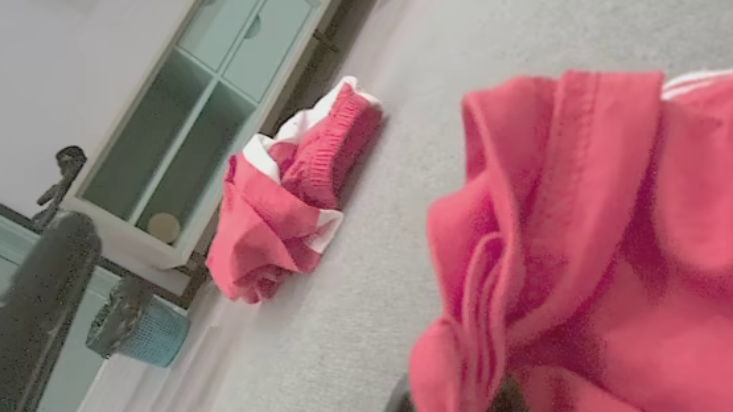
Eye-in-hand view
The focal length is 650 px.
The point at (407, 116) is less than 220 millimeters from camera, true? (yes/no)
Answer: no
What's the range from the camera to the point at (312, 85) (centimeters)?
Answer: around 274.9 centimeters
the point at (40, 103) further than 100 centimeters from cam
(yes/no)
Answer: yes
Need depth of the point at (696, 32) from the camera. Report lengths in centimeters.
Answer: around 21.1 centimeters
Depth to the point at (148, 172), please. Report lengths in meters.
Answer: around 2.193 meters
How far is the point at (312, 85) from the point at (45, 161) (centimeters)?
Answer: around 99.7 centimeters
